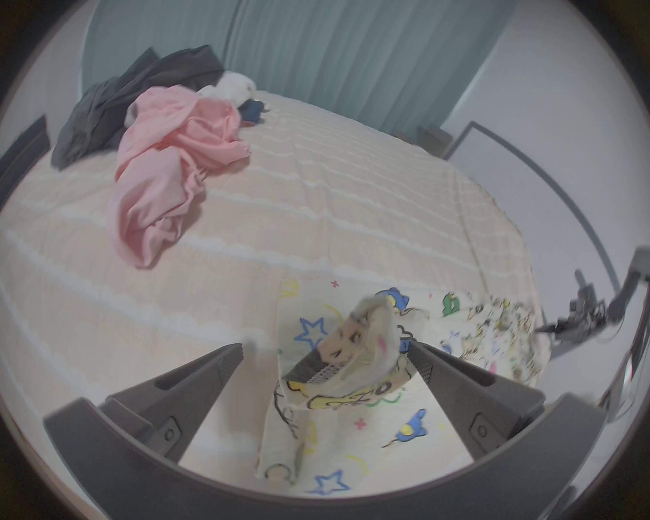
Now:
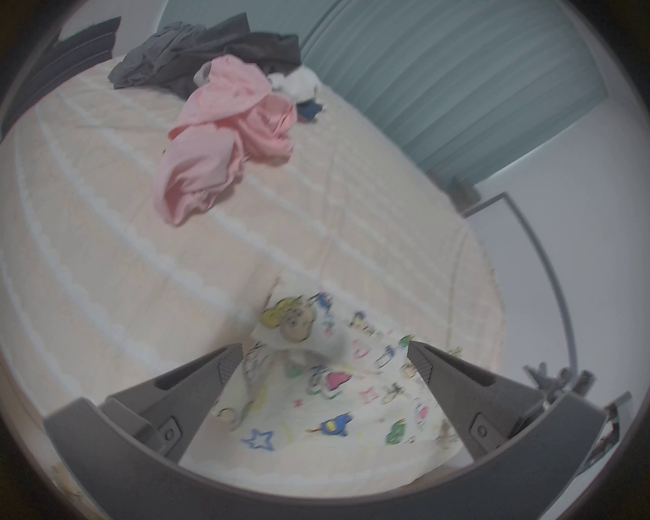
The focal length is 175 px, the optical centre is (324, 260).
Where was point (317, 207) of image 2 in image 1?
[297, 194]
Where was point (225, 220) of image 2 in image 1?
[200, 243]
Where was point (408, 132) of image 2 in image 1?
[359, 103]
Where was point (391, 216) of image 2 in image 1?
[377, 181]
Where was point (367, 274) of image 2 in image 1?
[379, 244]
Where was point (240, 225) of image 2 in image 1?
[218, 242]
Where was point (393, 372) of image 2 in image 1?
[451, 338]
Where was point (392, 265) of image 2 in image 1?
[400, 227]
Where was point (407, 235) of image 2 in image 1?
[401, 194]
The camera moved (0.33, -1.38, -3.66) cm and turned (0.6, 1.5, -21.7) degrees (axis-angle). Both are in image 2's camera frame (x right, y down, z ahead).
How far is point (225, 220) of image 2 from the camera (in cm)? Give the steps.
Same point in image 1: (200, 243)
Lens distortion: too large to triangulate
Estimated depth ≈ 18.0 cm
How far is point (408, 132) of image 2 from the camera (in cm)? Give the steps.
Same point in image 1: (359, 103)
Lens distortion: too large to triangulate
Estimated depth ≈ 107.9 cm
